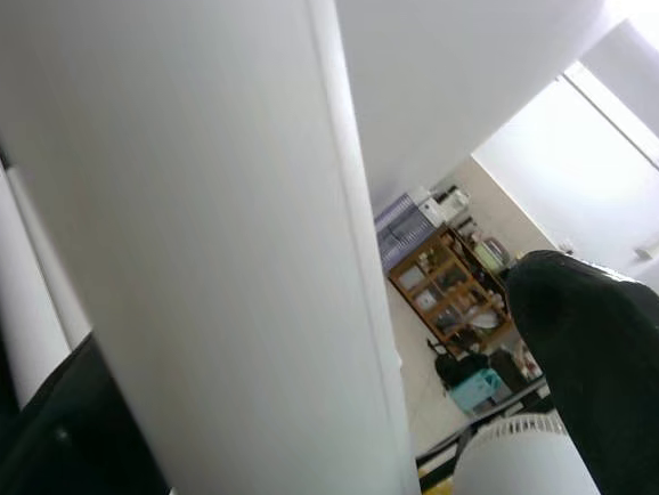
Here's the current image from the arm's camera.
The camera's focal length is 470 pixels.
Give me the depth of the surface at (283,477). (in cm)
6.2 cm
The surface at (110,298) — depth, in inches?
2.4 in
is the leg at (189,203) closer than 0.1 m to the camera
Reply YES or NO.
YES
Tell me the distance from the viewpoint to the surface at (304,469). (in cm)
6.2 cm
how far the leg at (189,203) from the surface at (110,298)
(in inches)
0.7 in
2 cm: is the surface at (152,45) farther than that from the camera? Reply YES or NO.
YES
